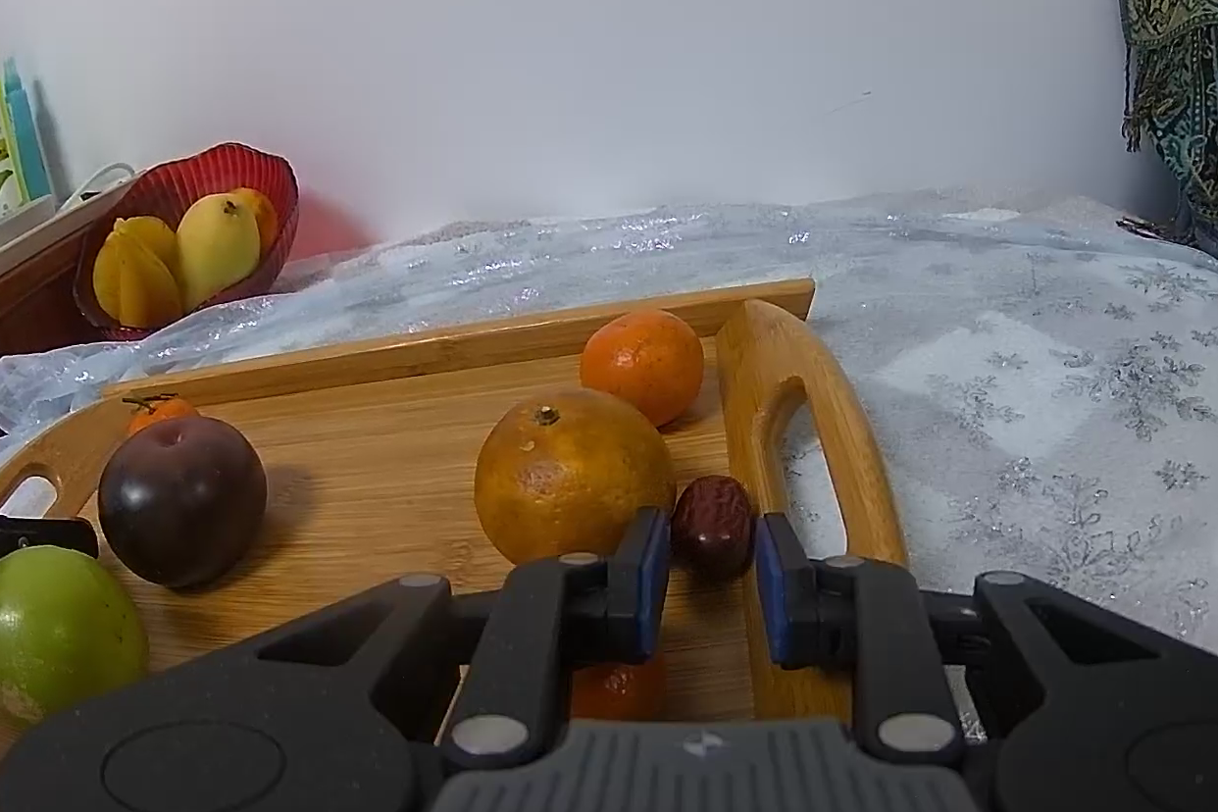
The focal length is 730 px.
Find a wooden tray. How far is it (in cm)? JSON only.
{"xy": [369, 437], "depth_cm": 26.3}
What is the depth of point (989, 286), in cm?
34.8
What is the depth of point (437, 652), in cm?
8.0
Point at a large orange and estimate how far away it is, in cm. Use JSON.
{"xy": [565, 469], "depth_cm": 16.6}
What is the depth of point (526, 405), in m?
0.185
